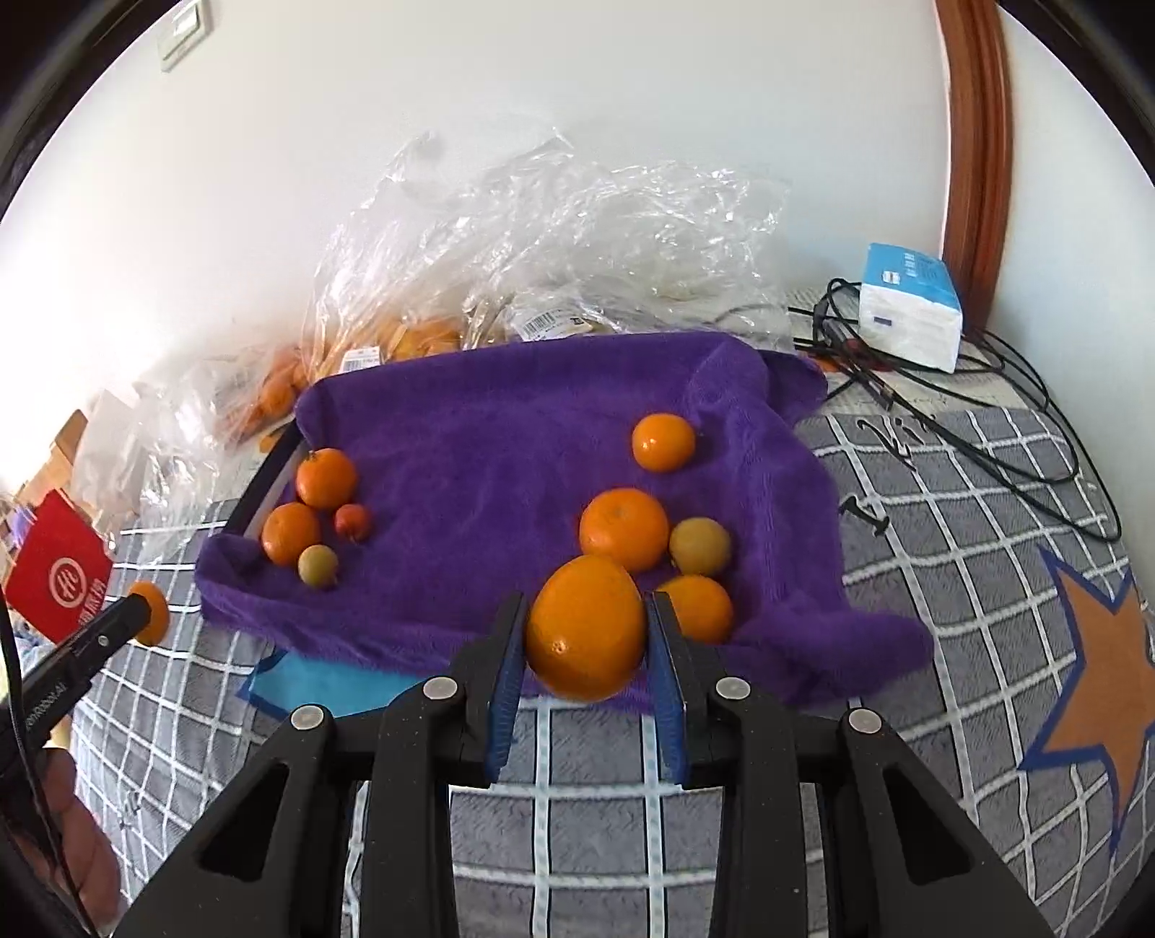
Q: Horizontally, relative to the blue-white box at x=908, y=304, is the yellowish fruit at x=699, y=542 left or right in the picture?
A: Left
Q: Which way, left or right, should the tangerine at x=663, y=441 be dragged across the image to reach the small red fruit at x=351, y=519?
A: Left
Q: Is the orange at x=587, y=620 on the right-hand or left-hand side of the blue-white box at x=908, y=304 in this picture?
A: Left
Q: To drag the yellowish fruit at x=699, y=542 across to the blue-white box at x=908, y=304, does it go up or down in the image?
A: Up
